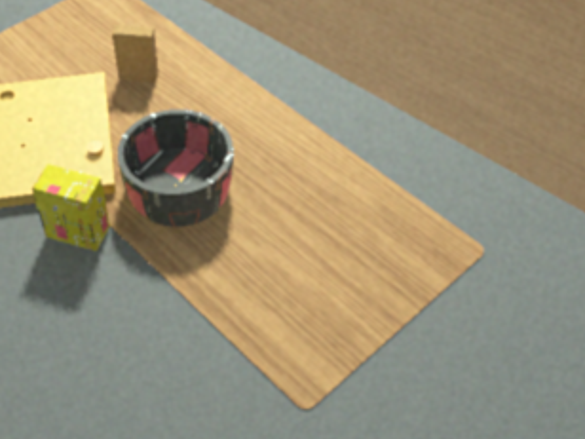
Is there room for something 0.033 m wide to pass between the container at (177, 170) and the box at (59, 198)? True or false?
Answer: false
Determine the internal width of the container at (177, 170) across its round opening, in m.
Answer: 0.094
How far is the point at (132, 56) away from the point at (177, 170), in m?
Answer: 0.146
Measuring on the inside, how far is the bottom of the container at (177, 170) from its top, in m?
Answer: 0.044
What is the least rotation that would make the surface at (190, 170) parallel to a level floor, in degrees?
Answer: 0
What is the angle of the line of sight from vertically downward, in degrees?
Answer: 39
